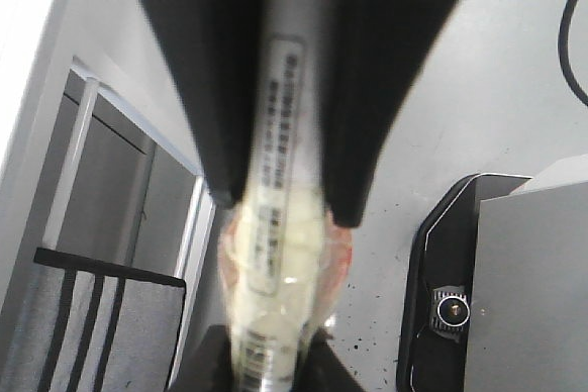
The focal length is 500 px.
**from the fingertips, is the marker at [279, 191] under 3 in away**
Yes

